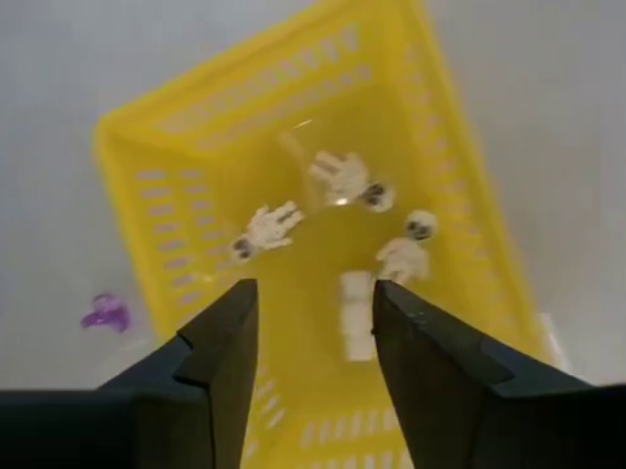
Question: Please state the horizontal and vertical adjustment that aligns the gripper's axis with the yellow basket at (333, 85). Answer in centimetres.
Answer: right 0.7, then up 5.1

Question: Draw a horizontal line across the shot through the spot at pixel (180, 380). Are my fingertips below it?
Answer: No.

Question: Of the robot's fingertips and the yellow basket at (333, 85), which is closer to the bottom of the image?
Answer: The robot's fingertips.

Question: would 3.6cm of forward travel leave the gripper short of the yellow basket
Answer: Yes.

